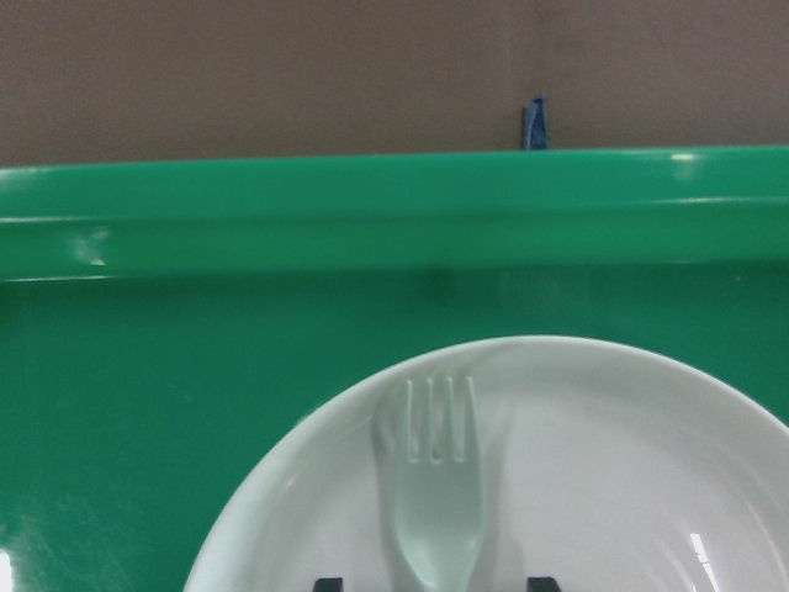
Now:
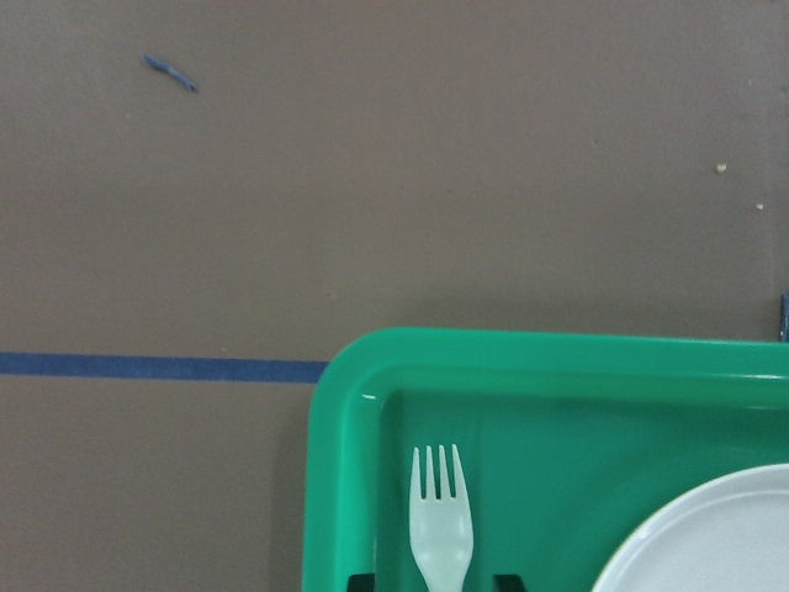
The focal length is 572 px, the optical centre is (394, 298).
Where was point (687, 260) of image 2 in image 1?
[386, 63]
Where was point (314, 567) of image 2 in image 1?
out of view
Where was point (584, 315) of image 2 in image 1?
[241, 153]
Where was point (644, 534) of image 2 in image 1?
[290, 462]
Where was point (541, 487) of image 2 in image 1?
[183, 408]
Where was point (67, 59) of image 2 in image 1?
out of view
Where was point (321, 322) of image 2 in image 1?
out of view
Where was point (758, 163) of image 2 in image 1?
out of view
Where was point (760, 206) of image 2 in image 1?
out of view
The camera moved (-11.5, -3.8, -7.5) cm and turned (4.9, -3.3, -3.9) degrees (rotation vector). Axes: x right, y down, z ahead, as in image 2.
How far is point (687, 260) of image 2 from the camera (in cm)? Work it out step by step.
In image 1: (386, 63)
Lens distortion: small
Corrected for the turn = (386, 63) rotated by (-4.9, 3.3, 3.9) degrees = (433, 119)
Disparity in x = 433 − 687 = -254 px
Pixels from centre = 433 − 394 = 39 px
Depth = (focal length × move right − pixels from centre × move ahead) ÷ disparity = (572 × (-11.5) − 39 × (-7.5)) ÷ (-254) = (-6578 − (-292.5)) ÷ (-254) = -6285.5 ÷ (-254) = 24.7 cm
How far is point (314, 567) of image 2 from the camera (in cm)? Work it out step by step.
In image 1: out of view, so can't triangulate
Depth by eye ≈ 21.3 cm
